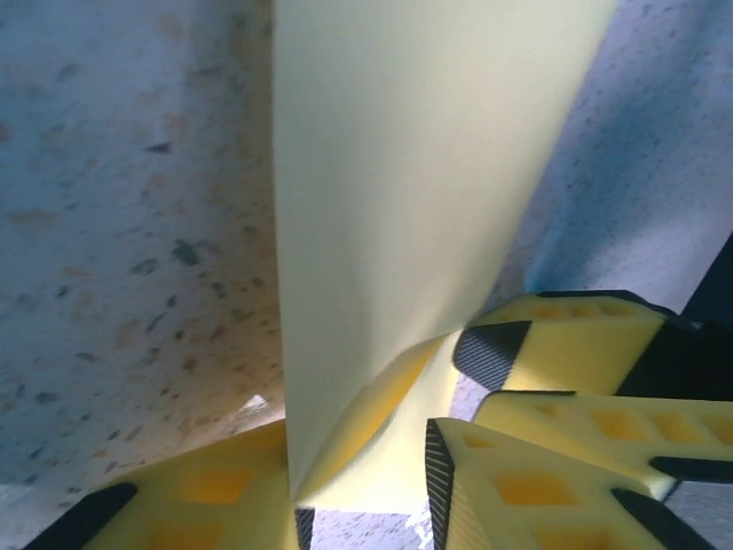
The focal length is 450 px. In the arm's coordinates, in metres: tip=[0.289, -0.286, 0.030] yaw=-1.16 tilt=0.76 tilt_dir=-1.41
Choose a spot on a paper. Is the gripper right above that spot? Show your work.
Paper: pixel (389, 172)
Going straight down, the gripper lands at: (346, 412)
Error right in the picture ≈ 0.019 m
Error up in the picture ≈ 0.048 m
Picture right, in the arm's axes = (cos(yaw), sin(yaw)) = (cos(-1.16), sin(-1.16)) = (0.399, -0.917)
Picture up, in the arm's axes = (-sin(yaw), cos(yaw)) = (0.917, 0.399)
Move = error right × picture right + error up × picture up = 0.019 × (0.399, -0.917) + 0.048 × (0.917, 0.399) = (0.052, 0.002) m
Goal = tip + move = (0.289, -0.286) + (0.052, 0.002) = (0.341, -0.284) m
Distance to move = √(0.052² + 0.002²) = 0.052 m
Lined up (within 0.02 m)? 0.052 ≥ 0.02, so no
